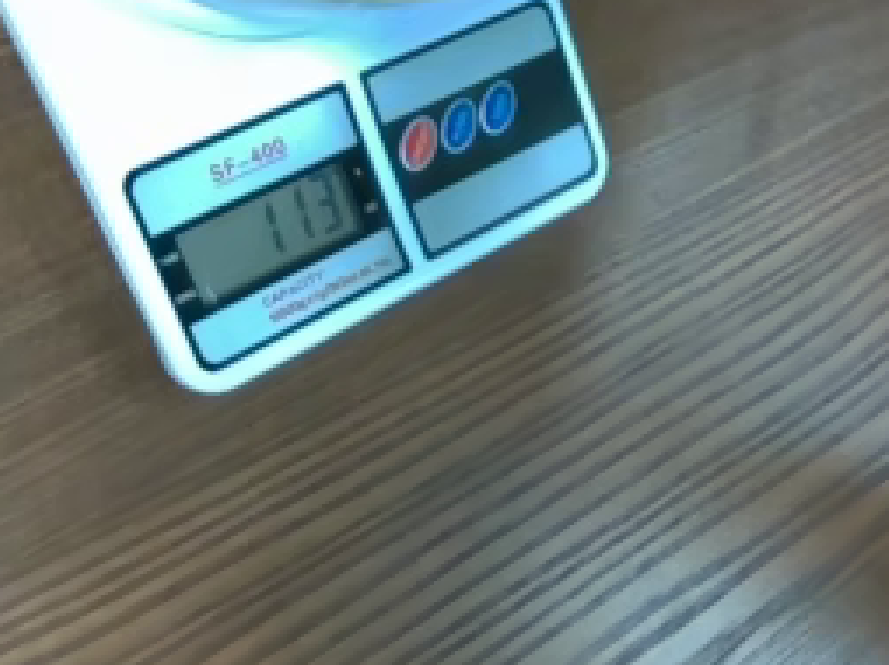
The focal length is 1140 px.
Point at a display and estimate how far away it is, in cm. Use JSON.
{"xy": [295, 222], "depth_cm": 30.1}
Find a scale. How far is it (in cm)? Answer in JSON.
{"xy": [327, 155], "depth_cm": 30.3}
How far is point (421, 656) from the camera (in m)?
0.335
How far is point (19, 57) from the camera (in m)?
0.289
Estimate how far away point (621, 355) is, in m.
0.367
